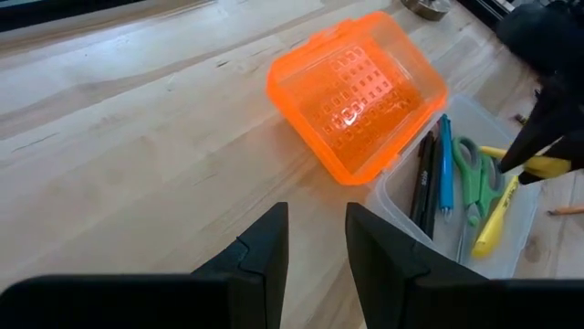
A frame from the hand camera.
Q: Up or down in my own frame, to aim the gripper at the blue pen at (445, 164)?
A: Shift down.
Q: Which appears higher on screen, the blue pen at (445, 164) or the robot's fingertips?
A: In the image, the blue pen at (445, 164) appears higher than the robot's fingertips.
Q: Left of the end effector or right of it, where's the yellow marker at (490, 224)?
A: Easy: right.
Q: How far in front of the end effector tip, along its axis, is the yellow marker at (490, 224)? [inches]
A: 6.5 inches ahead.
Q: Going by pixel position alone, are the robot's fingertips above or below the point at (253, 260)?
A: The robot's fingertips appear above the point at (253, 260) in the frame.
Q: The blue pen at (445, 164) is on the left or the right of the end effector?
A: Going by the photo, right.
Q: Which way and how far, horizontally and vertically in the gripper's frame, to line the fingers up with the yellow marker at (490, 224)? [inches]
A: Go 7.4 inches right and 3.9 inches down.
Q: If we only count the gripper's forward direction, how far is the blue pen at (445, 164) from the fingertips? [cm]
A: 20.3 centimeters forward.
